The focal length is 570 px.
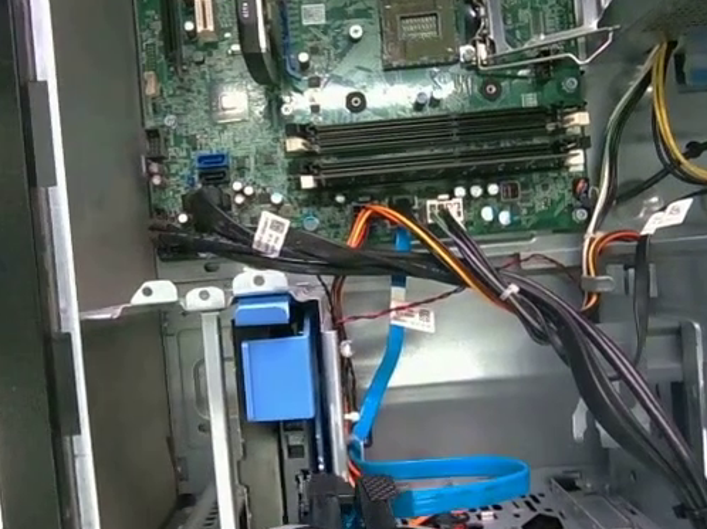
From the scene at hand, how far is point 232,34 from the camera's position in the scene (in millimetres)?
316

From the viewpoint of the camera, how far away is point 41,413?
0.16 meters

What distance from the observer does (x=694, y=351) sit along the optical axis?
241mm

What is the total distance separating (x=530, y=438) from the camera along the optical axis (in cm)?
33.9

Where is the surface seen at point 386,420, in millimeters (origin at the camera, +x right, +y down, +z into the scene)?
(20, 93, 336)

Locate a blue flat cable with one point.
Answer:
(457, 495)

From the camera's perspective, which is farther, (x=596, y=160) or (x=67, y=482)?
(x=596, y=160)

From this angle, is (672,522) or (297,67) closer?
(672,522)

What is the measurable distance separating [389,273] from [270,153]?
103mm

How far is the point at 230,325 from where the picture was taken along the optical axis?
181 millimetres

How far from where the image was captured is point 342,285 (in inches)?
10.57

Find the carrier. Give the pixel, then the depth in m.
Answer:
[277, 377], 0.177 m

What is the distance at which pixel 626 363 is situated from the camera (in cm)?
24.4

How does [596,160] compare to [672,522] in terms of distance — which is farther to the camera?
[596,160]

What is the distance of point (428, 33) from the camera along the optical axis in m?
0.32

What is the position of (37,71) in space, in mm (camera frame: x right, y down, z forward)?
(-95, -58, 164)

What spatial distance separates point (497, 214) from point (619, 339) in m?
0.09

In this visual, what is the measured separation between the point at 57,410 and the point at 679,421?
0.32m

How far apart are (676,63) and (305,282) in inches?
9.71
